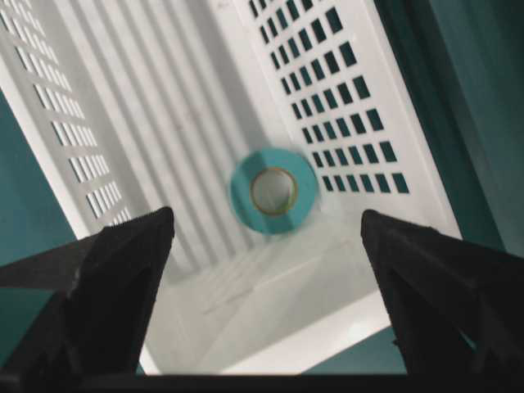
- the tape measured width (cm): 5
- measured depth of the tape (cm): 33
